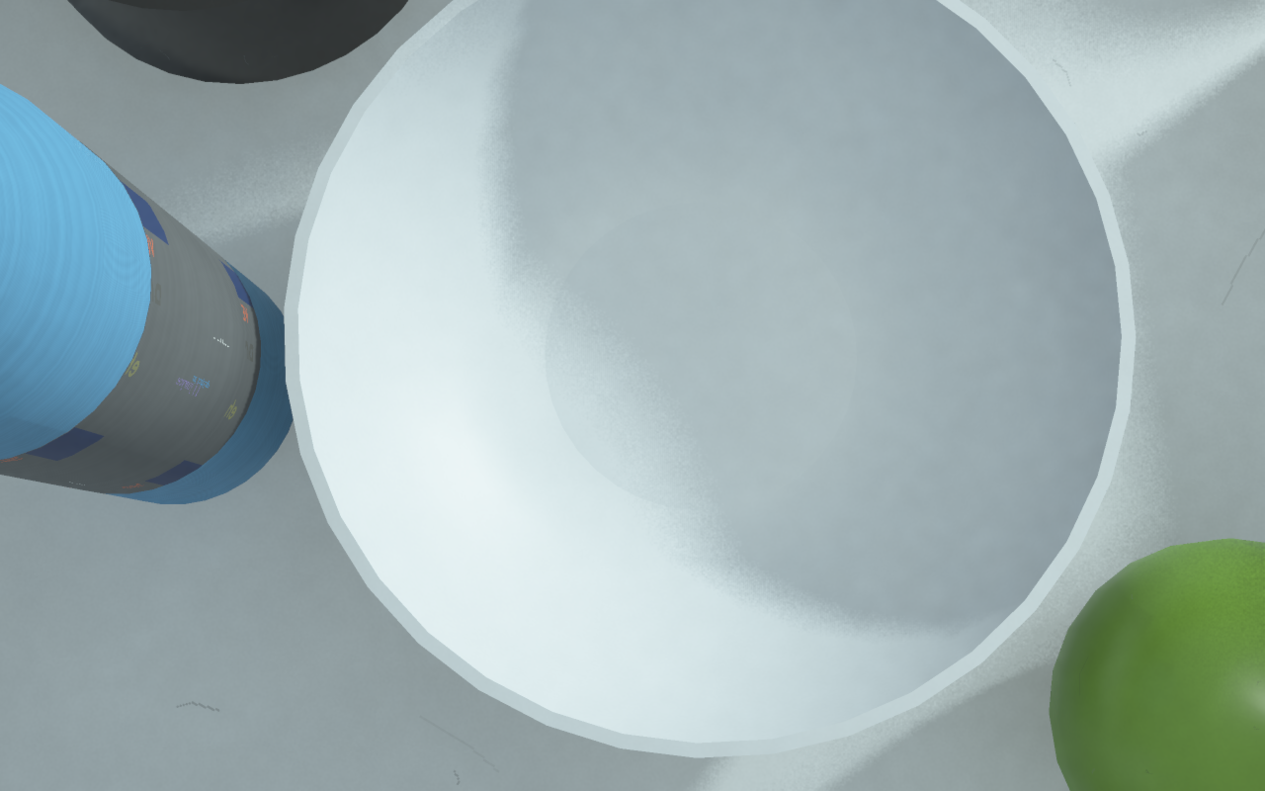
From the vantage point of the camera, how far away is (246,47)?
357 millimetres

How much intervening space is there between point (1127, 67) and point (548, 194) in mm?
147

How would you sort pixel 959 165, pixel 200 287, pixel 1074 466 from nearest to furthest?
1. pixel 200 287
2. pixel 1074 466
3. pixel 959 165

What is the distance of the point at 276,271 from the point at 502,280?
5.6 cm

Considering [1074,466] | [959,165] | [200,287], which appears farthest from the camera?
[959,165]

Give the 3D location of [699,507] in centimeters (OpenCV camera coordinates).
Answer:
(1.6, 2.7, 36.2)

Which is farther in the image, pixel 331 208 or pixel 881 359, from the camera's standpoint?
pixel 881 359

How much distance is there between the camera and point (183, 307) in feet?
0.899

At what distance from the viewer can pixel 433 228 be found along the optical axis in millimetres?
356

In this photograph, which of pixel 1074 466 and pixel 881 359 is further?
pixel 881 359

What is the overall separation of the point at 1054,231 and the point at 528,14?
5.02 inches

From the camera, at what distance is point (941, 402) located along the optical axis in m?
0.358

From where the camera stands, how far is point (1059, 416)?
0.336m

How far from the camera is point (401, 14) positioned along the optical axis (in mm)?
382

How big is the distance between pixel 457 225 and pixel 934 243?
0.113 meters

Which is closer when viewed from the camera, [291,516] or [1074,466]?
[1074,466]

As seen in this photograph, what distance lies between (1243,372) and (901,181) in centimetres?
9.6

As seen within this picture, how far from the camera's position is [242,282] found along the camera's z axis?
335mm

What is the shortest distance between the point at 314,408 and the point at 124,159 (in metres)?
0.099

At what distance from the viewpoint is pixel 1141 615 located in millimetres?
309

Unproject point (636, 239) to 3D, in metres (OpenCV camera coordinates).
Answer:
(0.001, -0.038, 0.370)

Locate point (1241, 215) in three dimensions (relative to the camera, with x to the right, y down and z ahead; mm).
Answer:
(150, -44, 375)

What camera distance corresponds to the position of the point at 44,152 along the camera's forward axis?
227 mm
